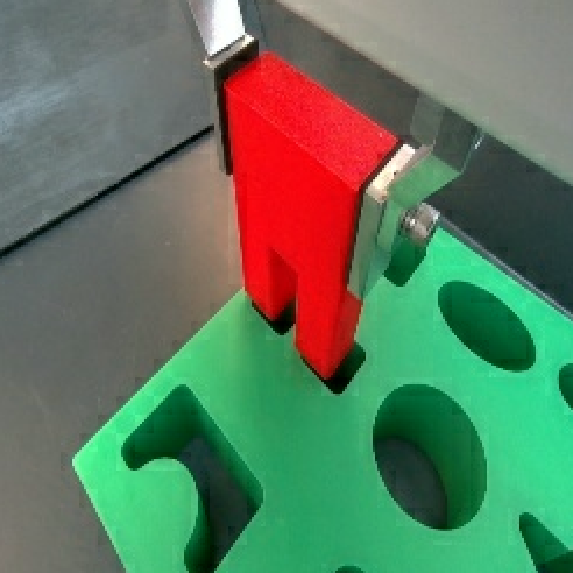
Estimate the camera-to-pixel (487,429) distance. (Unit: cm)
17.9 centimeters.

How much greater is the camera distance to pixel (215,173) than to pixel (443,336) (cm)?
14.4 centimeters.

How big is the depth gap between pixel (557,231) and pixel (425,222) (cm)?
16.4 centimeters.

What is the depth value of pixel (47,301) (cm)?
26.8 centimeters.

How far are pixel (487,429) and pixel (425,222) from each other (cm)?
11.3 centimeters.

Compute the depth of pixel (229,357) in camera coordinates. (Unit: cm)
19.5 centimeters.

